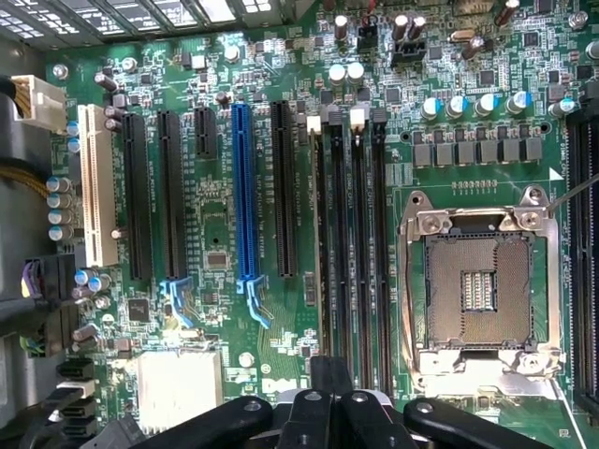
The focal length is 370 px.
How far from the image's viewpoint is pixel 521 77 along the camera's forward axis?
0.590ft

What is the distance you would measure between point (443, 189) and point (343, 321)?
8.5 centimetres

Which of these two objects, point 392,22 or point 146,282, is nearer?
point 392,22

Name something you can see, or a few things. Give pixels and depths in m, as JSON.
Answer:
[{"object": "socket", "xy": [482, 285], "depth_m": 0.185}]

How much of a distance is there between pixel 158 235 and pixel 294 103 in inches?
4.07

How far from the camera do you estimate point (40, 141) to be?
20.8 cm

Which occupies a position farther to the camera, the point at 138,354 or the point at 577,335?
the point at 138,354

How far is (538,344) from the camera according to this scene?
18.2 cm

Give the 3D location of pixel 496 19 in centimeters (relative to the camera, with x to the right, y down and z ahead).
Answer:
(9.7, -10.3, 17.9)

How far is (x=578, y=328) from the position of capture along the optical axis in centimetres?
17.8

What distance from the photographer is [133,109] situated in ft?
0.673

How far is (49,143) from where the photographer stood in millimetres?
211

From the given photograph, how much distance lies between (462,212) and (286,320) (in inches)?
4.17

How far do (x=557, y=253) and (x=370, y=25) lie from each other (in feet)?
0.467

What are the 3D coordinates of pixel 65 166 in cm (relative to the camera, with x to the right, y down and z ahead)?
(-13.4, -3.6, 21.0)

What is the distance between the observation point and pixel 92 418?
0.211m

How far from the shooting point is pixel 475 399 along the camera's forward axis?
0.188m

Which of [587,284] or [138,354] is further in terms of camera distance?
[138,354]
